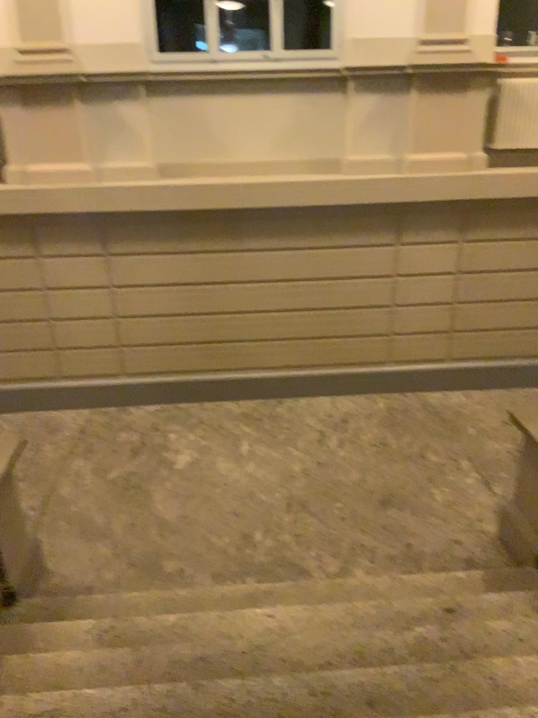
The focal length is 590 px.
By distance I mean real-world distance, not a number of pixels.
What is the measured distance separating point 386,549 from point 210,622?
4.62 ft

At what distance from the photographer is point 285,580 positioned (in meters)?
3.71

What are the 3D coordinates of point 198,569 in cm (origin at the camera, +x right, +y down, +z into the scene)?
(-45, 143, 389)

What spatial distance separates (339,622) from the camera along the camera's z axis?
10.1ft

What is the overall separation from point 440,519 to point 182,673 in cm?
237

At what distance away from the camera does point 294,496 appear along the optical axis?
4695 mm

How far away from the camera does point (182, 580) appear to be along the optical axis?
3764mm

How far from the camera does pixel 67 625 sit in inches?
126

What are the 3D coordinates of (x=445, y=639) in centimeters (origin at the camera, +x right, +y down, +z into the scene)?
(85, 139, 286)

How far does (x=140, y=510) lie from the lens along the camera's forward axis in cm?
456

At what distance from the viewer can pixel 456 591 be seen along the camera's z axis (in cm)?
348

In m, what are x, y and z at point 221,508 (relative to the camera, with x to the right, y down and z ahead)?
(-0.36, 1.20, 4.57)

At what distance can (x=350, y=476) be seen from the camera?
4918mm

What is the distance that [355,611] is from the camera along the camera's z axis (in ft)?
10.6
